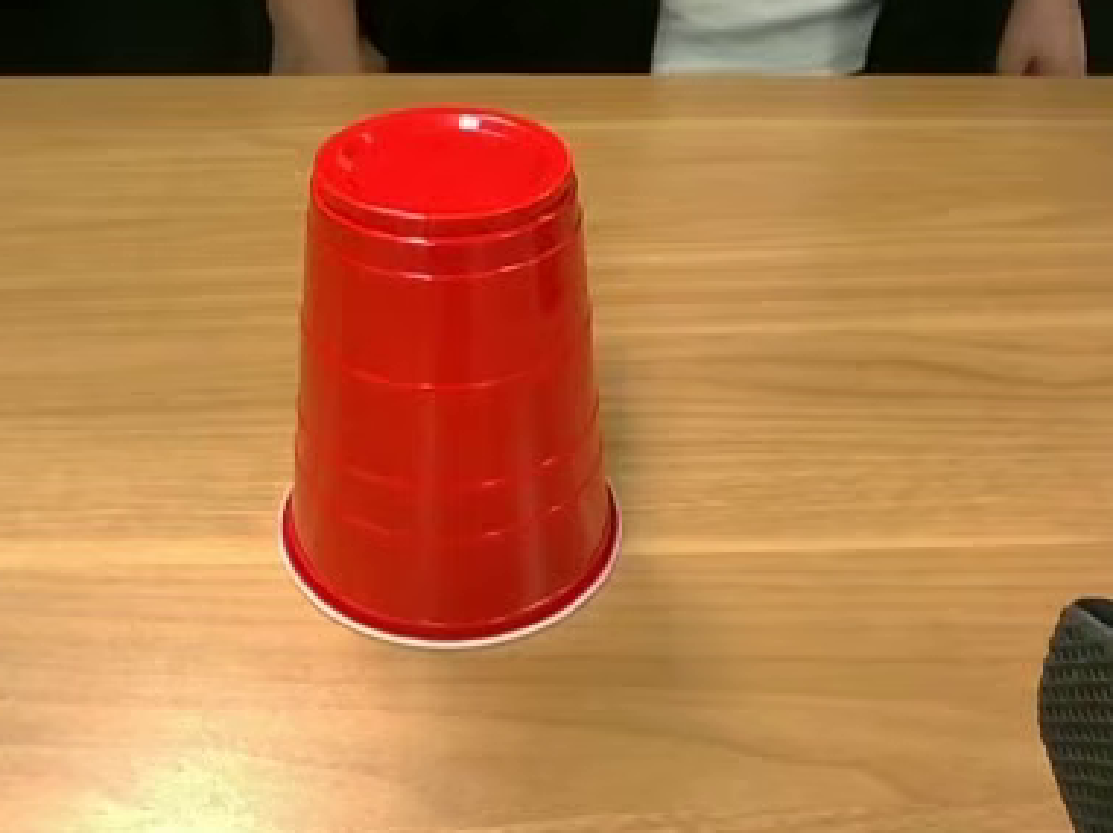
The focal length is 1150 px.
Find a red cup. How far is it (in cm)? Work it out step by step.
Pixel: (454, 515)
Edges: (449, 109), (449, 644)
Apparent size = 644 - 109 = 535 px
True size ≈ 13.5 cm
Depth = focal length · true size / apparent size = 1150 · 13.5 / 535 = 29.0 cm
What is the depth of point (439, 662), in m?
0.284
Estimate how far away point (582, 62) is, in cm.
66.0
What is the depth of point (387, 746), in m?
0.263
